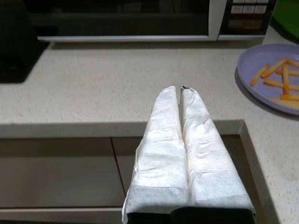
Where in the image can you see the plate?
(261, 91)

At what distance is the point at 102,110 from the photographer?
37.7 cm

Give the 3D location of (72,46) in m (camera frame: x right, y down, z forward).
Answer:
(-0.169, -0.144, 0.514)

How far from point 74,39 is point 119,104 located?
20.2 cm

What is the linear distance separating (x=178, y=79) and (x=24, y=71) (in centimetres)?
29.9

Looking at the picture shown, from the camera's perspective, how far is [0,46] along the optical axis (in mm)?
533

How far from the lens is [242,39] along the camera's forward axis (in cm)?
46.6

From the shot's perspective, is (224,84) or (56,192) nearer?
(224,84)

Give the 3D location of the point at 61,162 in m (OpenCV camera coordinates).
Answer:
(-0.175, 0.100, 0.471)

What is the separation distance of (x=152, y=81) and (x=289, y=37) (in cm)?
35.2

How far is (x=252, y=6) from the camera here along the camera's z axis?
415 mm

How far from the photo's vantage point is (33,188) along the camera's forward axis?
56.0 centimetres

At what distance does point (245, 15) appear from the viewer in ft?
1.405

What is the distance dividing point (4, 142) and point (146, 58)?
298 millimetres

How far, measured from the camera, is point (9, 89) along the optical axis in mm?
433

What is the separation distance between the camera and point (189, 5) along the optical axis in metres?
0.434
